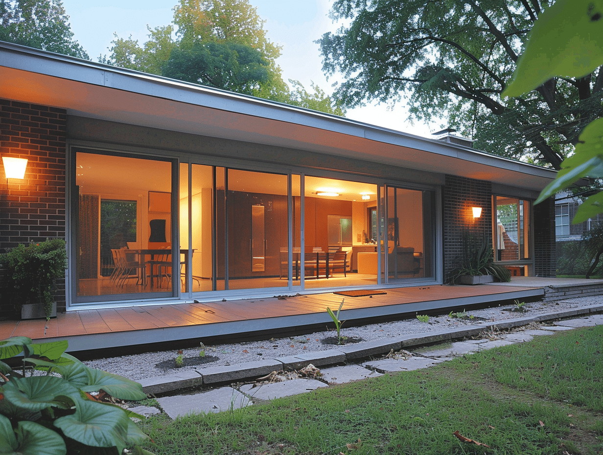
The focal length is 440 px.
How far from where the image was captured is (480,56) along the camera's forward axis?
1487 centimetres

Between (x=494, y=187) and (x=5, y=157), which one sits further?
(x=494, y=187)

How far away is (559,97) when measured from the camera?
526 inches

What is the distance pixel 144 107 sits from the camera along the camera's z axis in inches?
193

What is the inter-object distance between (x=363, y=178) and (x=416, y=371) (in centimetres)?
523

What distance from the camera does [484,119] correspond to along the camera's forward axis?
1381 cm

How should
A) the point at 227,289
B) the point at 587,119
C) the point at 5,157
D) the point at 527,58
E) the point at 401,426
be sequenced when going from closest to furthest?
the point at 527,58, the point at 401,426, the point at 5,157, the point at 227,289, the point at 587,119

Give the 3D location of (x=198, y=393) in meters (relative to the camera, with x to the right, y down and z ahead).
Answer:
(-0.71, 1.14, 3.00)

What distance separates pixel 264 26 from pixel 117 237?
21.0m

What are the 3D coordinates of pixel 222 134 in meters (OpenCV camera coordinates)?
(-1.10, -1.29, 6.07)

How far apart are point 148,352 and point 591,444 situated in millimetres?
3519

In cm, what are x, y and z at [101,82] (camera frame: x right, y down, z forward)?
(-193, -140, 422)

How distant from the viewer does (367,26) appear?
14.1 m

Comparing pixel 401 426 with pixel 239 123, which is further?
pixel 239 123

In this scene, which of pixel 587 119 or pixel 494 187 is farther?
pixel 494 187

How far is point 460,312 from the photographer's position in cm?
650

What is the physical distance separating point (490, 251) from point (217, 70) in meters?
15.0

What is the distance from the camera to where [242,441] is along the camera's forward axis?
216 centimetres

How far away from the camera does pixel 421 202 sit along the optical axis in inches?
353

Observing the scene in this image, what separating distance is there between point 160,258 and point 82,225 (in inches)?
42.4

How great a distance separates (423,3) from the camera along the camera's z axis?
42.5 ft

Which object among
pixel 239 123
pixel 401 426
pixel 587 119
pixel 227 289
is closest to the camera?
pixel 401 426

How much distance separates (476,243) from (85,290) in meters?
7.68
